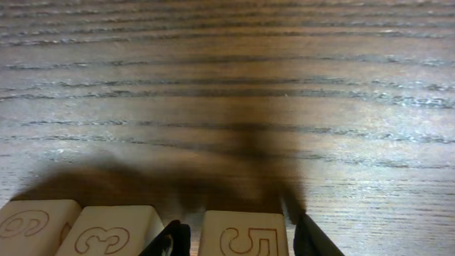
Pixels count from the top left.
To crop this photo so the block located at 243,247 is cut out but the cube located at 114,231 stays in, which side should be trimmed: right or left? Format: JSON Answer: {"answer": "right"}
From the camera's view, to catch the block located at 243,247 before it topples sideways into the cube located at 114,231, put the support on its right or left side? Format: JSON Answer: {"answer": "left"}
